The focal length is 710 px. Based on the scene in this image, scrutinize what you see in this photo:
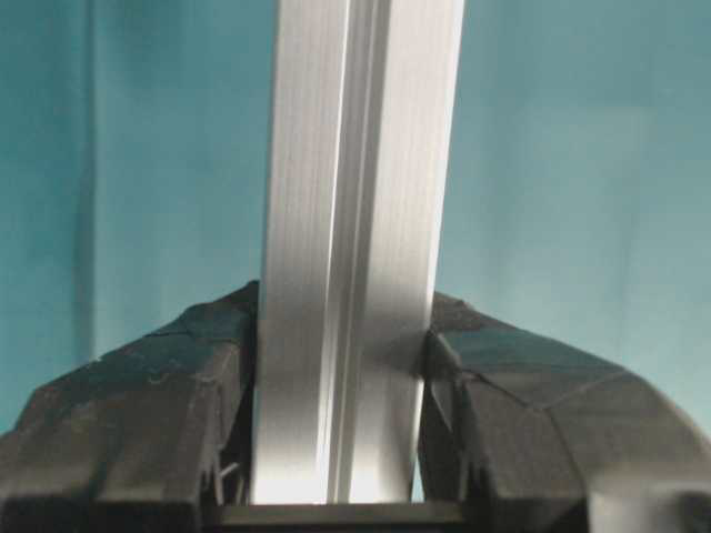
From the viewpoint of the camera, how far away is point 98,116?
1.372 feet

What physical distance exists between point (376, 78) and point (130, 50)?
33.7 centimetres

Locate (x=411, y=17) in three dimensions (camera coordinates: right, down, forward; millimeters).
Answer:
(11, -39, 113)

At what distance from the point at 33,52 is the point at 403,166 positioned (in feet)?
1.192

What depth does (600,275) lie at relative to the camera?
43.9 centimetres

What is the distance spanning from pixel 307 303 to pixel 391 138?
3.1 cm

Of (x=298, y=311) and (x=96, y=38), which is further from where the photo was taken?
(x=96, y=38)

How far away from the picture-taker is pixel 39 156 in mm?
420

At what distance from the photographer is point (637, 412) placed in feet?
0.256

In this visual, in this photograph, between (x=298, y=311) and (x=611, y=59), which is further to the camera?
(x=611, y=59)

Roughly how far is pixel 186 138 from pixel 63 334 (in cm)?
14.6

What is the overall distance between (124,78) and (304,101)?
0.333 meters

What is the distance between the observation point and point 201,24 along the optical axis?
409 mm

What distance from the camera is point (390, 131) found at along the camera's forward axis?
0.382 ft

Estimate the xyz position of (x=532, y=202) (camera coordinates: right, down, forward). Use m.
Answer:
(0.116, -0.036, 0.432)

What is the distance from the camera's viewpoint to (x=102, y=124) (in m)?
0.419

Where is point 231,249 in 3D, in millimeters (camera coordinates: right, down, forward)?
(-68, -8, 433)

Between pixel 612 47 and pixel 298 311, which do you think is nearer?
pixel 298 311

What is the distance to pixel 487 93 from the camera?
0.420 meters

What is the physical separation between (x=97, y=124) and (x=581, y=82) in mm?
289

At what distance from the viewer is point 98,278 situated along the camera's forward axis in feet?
1.431
